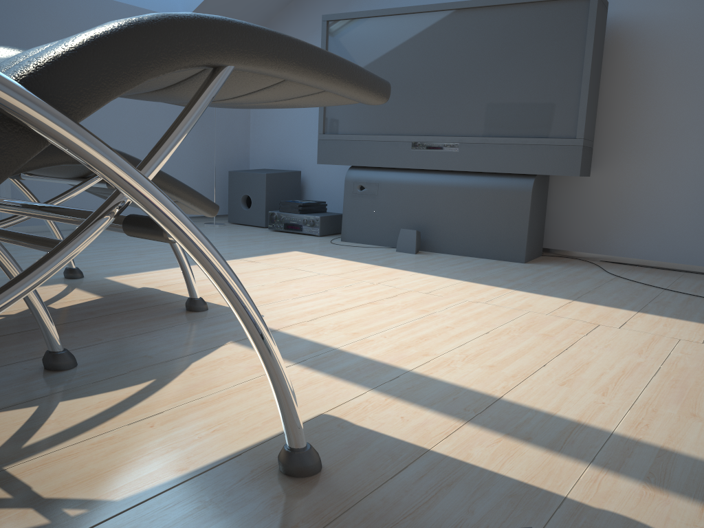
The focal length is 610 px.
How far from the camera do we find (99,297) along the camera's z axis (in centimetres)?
219

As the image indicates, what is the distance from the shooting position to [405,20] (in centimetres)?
366

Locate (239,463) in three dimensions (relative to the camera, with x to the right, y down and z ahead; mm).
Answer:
(-193, 342, 1049)

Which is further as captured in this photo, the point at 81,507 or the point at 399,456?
the point at 399,456

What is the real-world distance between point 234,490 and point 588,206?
3.19 meters

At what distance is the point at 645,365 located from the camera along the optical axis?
1.68 metres

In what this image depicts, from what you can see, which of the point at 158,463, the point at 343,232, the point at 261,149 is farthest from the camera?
the point at 261,149

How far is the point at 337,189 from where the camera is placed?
15.4 feet

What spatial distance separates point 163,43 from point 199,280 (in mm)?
1886

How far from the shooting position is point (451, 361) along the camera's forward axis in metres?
1.64

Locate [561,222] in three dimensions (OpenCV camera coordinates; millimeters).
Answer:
(1282, -255, 3735)

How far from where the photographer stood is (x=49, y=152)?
1.63m

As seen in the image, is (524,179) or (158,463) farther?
(524,179)

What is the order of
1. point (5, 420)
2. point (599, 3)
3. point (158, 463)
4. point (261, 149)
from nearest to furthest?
1. point (158, 463)
2. point (5, 420)
3. point (599, 3)
4. point (261, 149)

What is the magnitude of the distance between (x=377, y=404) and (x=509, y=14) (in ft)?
9.01

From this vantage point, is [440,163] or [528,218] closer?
[528,218]

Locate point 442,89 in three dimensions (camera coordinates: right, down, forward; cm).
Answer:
(53, -103, 359)

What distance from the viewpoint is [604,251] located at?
3.61 meters

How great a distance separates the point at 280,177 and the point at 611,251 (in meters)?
2.39

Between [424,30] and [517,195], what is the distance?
1.13 m

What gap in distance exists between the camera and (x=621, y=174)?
3.51m

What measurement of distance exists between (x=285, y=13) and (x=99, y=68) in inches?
177

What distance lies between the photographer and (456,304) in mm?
2332
